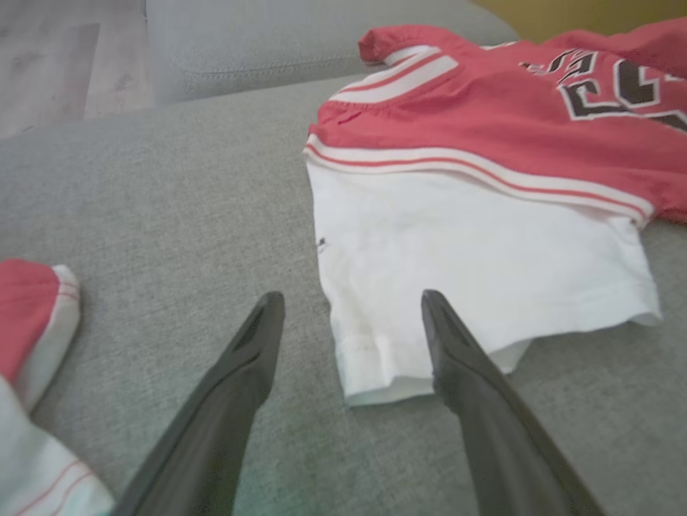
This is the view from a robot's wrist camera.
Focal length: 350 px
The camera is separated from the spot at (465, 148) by 17.4 cm.
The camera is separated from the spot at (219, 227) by 15.0 cm.
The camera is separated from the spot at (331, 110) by 21.2 cm.
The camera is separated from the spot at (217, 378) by 7.1 cm.
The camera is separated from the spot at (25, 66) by 129.1 cm.
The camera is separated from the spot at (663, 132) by 17.2 cm.
